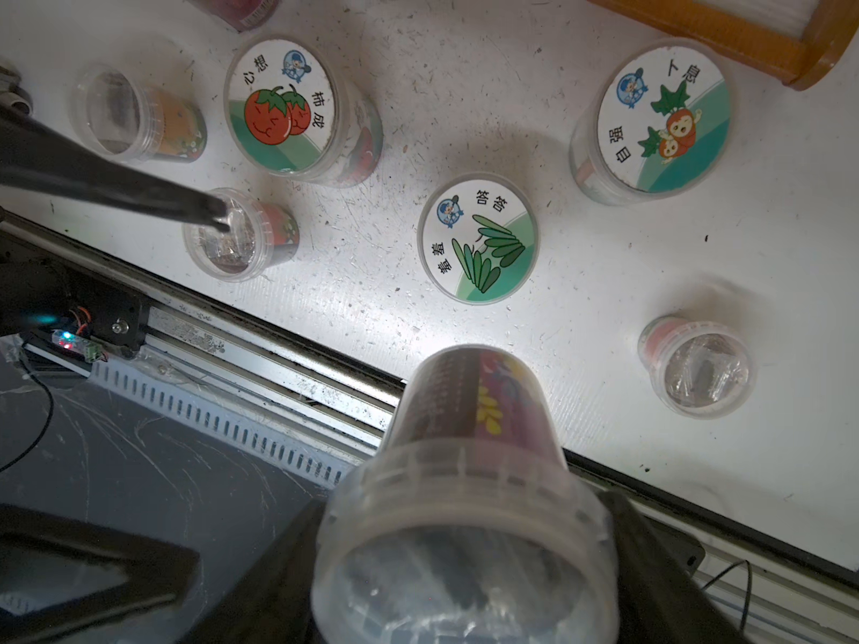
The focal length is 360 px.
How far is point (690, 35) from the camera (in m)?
0.268
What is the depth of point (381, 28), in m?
0.301
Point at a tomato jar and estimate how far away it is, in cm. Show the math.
Position in the image: (304, 122)
Opposite edges: (260, 167), (337, 73)
Apparent span = √((337 - 260)² + (167 - 73)²) = 122 px
Actual span ≈ 7.9 cm
Distance = focal length × actual span / apparent span = 360 × 7.9 / 122 = 23.3 cm
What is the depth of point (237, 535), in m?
0.424
